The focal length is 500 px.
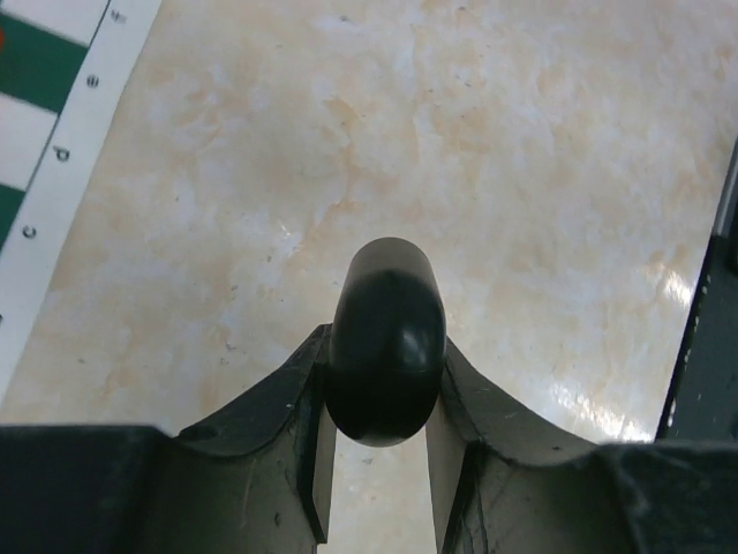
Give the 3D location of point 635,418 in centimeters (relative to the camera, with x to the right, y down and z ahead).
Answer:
(17.2, 9.1, 31.5)

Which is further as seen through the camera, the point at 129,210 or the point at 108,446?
the point at 129,210

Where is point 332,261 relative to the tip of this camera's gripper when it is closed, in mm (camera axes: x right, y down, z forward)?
(-22, -27, 110)

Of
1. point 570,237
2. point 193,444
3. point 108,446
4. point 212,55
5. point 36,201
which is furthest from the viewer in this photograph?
point 570,237

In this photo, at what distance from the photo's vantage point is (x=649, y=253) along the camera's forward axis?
342mm

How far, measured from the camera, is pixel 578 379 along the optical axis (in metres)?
0.303

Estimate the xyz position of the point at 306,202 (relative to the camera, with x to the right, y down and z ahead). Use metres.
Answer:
(-0.032, -0.038, 0.258)

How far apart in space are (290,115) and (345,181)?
1.75 inches

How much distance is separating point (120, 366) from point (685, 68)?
1.466 ft

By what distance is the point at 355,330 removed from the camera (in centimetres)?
9.7

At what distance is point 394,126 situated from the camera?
0.284m

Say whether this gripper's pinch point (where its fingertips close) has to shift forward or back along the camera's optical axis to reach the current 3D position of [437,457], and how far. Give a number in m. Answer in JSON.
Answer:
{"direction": "back", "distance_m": 0.050}

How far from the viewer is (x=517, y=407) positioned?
0.282 ft

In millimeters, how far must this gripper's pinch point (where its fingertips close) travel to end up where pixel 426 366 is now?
54

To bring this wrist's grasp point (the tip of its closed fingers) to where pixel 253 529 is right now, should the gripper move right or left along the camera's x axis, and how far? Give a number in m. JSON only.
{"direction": "left", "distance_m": 0.017}

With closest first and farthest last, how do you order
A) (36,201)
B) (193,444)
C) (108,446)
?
(108,446), (193,444), (36,201)

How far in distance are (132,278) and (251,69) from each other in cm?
12.2

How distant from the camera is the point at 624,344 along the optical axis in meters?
0.321

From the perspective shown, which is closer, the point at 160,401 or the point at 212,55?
the point at 160,401

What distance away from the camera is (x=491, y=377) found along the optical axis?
11.10 inches

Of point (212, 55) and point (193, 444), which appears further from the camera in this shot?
point (212, 55)

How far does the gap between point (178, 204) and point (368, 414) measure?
0.177 m

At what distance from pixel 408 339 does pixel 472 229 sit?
20.8 centimetres

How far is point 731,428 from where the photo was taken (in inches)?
13.39

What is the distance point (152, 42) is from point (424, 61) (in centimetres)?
15.0

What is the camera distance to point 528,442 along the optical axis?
0.069m

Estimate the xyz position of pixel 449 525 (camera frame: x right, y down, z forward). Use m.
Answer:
(0.013, 0.040, 0.080)
